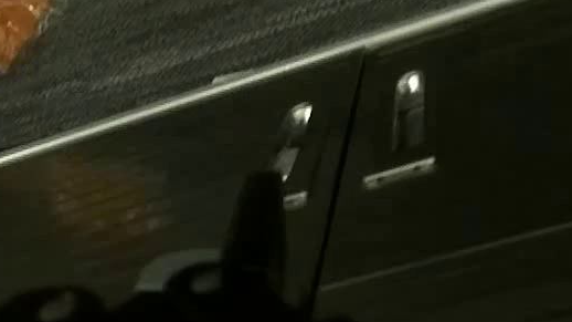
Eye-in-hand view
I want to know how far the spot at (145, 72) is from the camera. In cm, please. 110.2 cm.
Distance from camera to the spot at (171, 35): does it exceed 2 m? No.
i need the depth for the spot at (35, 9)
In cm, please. 108.4 cm.
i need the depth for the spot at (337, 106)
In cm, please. 80.2 cm.
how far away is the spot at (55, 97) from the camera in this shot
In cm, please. 114.0 cm.
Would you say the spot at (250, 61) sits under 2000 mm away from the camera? Yes.
